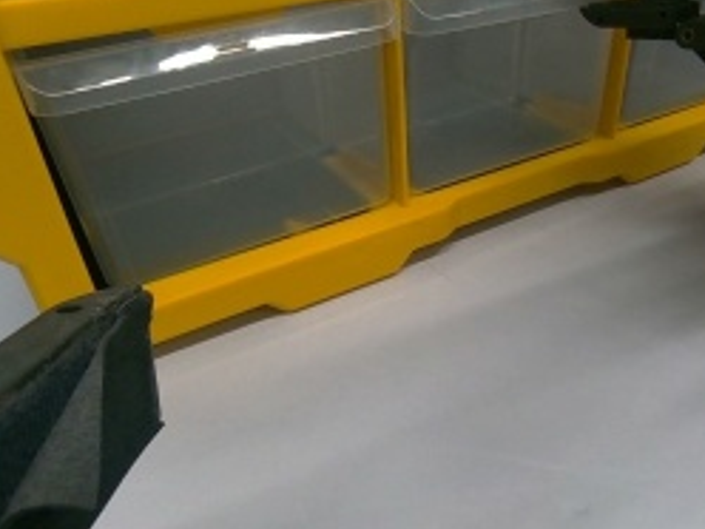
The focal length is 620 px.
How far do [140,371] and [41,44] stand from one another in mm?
115

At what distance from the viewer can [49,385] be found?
0.237ft

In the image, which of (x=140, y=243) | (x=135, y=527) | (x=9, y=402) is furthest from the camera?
(x=140, y=243)

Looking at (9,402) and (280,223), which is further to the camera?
(280,223)

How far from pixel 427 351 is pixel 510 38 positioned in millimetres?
131

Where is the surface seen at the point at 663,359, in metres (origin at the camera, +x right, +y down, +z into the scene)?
(0.107, 0.033, 0.204)

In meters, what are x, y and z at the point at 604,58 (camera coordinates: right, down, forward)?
(0.116, -0.095, 0.278)

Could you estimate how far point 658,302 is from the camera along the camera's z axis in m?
0.231

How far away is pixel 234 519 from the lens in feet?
0.554

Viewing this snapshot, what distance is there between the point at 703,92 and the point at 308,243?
0.241 metres

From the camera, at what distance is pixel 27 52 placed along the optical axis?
0.170 metres

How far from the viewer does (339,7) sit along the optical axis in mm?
202

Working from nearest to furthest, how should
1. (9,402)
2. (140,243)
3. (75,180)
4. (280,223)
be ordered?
1. (9,402)
2. (75,180)
3. (140,243)
4. (280,223)

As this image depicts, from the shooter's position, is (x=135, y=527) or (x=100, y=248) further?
(x=100, y=248)

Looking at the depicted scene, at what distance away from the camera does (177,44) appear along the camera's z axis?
18.2cm

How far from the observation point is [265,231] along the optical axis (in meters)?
0.235

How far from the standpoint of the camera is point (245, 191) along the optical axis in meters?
0.223

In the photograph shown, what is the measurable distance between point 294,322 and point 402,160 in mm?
76

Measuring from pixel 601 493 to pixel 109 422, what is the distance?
13.5cm

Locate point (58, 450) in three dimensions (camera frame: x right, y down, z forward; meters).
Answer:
(-0.034, 0.022, 0.073)

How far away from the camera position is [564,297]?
238mm

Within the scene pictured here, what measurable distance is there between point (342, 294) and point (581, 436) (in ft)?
0.360

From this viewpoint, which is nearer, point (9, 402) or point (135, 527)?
point (9, 402)
